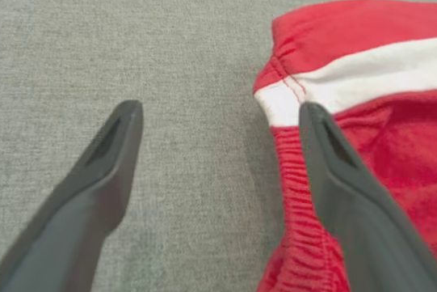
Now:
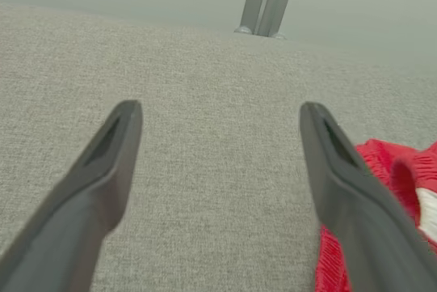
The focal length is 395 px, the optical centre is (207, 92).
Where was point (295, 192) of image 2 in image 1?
hidden
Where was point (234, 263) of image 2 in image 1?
[209, 184]
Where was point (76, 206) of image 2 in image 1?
on the gripper
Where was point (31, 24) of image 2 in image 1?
out of view
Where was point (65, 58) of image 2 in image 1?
out of view
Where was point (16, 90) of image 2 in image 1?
out of view
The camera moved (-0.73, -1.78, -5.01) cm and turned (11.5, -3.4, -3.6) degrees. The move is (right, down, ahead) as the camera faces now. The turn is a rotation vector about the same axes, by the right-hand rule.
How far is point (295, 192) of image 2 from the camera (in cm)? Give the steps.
In image 1: hidden, so can't triangulate
Estimated depth: about 24.7 cm
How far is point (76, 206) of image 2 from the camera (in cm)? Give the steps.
In image 1: it moves with the camera, so can't triangulate
Estimated depth: about 7.3 cm
